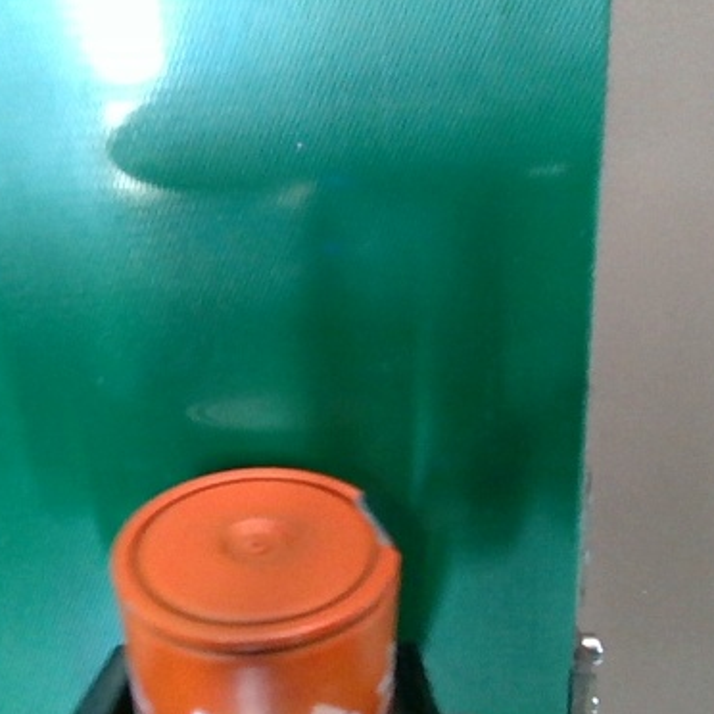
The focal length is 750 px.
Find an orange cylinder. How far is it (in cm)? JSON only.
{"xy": [256, 670], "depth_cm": 10.1}
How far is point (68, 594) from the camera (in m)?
0.16
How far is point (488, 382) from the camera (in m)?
0.14
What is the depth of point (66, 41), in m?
0.12
